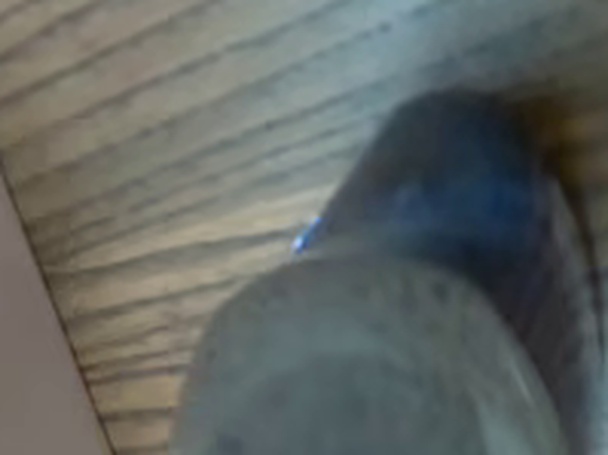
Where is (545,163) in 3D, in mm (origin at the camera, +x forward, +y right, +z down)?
(180, 44, -12)

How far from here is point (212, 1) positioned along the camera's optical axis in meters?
0.193

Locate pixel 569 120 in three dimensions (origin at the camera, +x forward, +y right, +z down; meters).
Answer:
(0.182, 0.049, -0.020)

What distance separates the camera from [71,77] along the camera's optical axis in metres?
0.206

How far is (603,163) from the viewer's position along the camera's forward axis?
0.599ft

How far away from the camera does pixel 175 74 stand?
199 mm

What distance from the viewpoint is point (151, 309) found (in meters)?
0.217

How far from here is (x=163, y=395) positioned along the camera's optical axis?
223 mm

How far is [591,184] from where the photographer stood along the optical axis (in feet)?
0.605

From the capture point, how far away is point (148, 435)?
22.7 cm

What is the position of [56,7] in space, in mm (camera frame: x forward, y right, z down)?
(202, -49, -44)

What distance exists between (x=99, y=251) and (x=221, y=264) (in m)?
0.028

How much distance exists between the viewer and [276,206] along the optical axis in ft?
0.664
